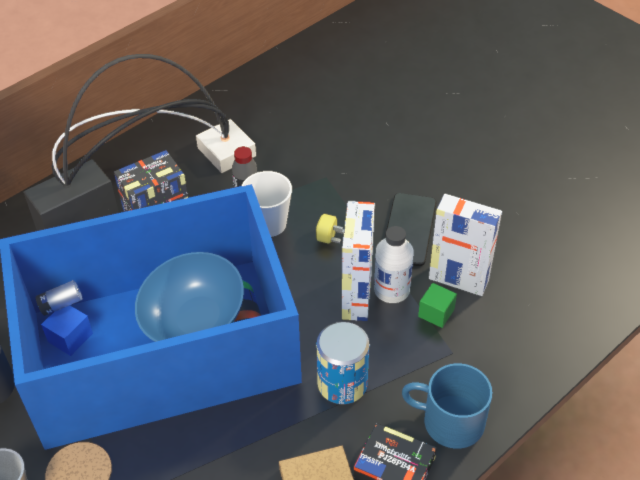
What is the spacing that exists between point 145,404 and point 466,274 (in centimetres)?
53.3

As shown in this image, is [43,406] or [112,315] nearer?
[43,406]

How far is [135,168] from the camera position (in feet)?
5.021

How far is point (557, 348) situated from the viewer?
148.5 centimetres

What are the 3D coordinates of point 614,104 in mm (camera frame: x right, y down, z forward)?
(561, -258, 1850)

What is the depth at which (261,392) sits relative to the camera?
1.436 metres

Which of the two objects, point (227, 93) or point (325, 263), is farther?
point (227, 93)

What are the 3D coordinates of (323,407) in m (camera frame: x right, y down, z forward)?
(0.005, 0.245, 1.420)

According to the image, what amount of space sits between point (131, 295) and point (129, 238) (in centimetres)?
12.4

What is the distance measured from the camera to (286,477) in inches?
52.09

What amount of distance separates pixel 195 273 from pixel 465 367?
0.431 metres

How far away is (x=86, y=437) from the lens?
1.388m

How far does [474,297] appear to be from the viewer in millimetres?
1551

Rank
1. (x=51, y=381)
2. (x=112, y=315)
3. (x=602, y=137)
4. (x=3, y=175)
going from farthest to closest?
(x=602, y=137), (x=3, y=175), (x=112, y=315), (x=51, y=381)

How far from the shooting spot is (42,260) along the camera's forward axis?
4.773 feet

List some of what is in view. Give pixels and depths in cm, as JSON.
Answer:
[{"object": "cube", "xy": [437, 305], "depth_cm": 148.7}, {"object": "can", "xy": [342, 362], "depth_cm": 134.1}]

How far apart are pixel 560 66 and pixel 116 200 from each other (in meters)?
0.906

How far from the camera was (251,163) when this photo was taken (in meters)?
1.628
